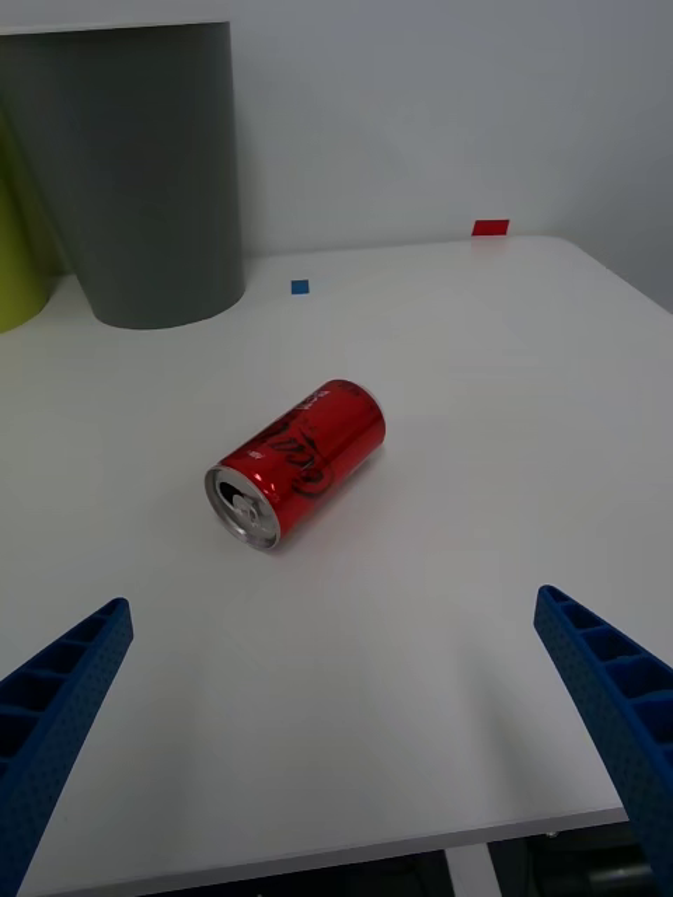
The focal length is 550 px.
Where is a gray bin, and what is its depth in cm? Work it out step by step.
Position in the image: (136, 160)
Edge pixels: (113, 30), (129, 327)
Apparent span = √((129 - 113)² + (327 - 30)²) = 297 px
True span ≈ 22.7 cm
Depth = focal length × true span / apparent span = 550 × 22.7 / 297 = 42.0 cm
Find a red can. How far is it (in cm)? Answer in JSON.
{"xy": [274, 481], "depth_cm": 27.3}
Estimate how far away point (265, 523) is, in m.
0.281
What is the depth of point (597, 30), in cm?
55.7
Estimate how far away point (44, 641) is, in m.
0.258
